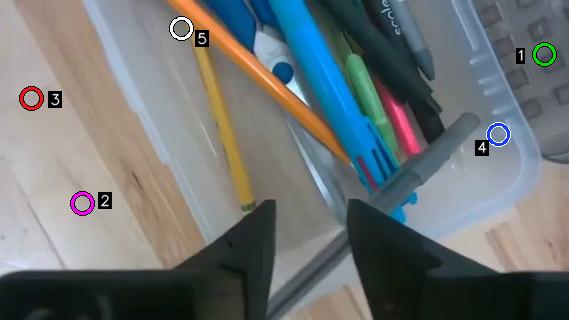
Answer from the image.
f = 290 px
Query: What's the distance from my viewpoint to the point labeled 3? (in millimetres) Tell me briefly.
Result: Estimated at 146 mm.
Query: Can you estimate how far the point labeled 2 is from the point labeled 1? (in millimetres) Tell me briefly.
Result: ~244 mm
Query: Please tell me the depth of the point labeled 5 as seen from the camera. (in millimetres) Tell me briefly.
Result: Maybe 144 mm.
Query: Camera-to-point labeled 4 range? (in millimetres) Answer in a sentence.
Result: The point labeled 4 sits about 148 mm away.
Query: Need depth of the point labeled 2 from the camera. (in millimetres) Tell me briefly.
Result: Looks like 148 mm.
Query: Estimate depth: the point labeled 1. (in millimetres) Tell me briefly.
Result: Around 142 mm.
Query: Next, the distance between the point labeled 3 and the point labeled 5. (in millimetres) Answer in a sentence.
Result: My estimate is 85 mm.
